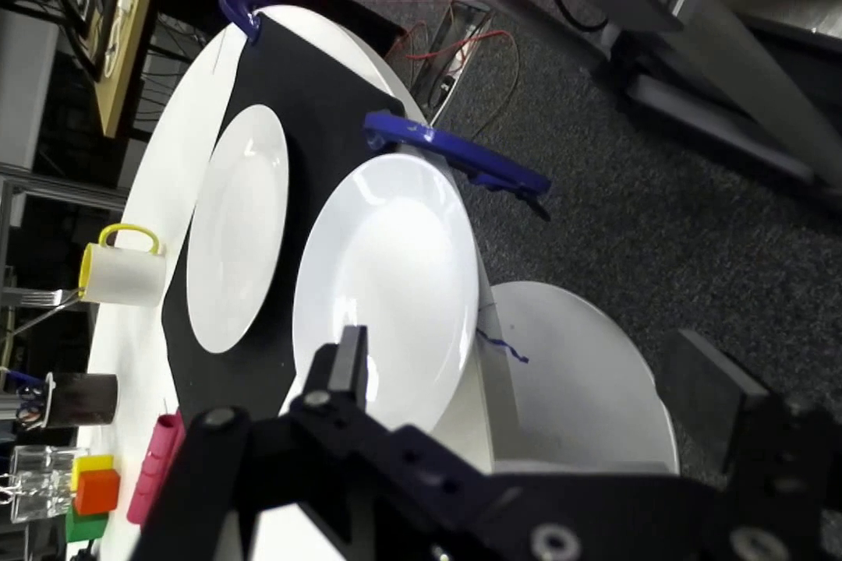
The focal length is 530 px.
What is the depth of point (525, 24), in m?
0.83
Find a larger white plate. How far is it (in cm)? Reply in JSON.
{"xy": [388, 263], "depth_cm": 35.3}
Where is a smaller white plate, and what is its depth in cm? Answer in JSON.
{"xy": [239, 215], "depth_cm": 53.9}
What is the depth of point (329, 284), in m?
0.40
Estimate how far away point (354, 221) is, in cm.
38.1
